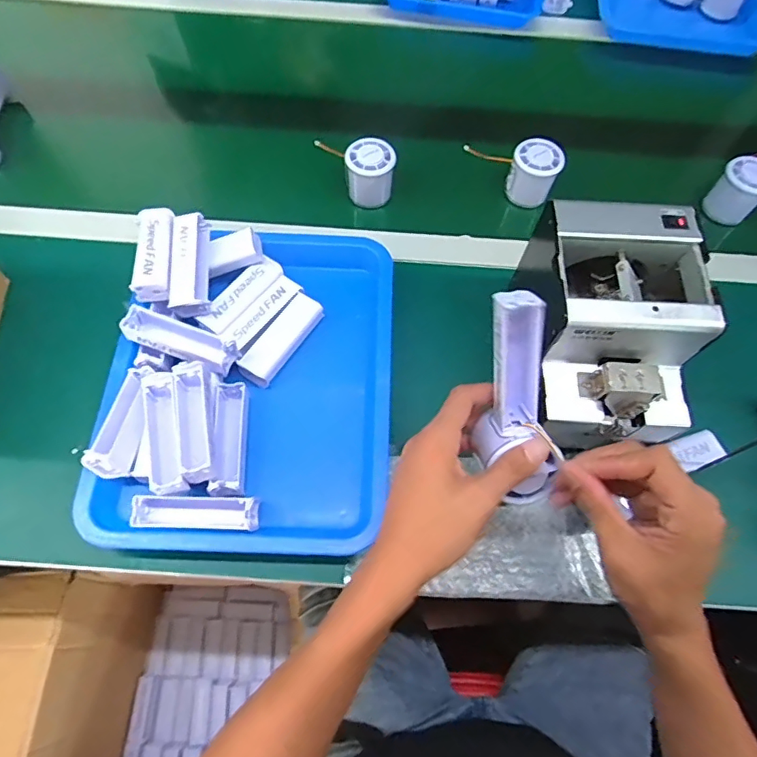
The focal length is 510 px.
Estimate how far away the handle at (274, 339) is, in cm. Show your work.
Edge pixels: (315, 301), (246, 379)
Physical span ≈ 10.5 cm
Span in pixels = √((315 - 246)² + (379 - 301)²) = 104 px
Distance = focal length × physical span / span in pixels = 510 × 10.5 / 104 = 51.5 cm
